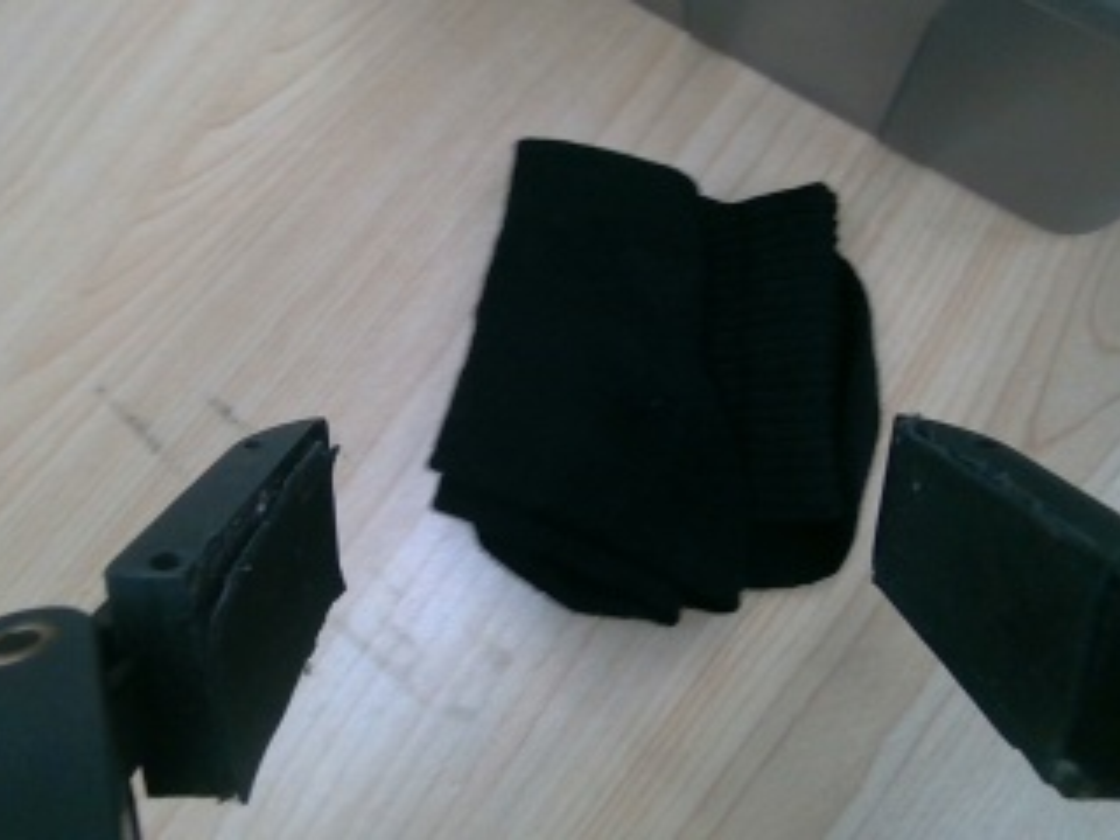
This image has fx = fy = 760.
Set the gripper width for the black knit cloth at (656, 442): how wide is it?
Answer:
95 mm.
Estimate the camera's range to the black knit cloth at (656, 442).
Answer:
160 mm.
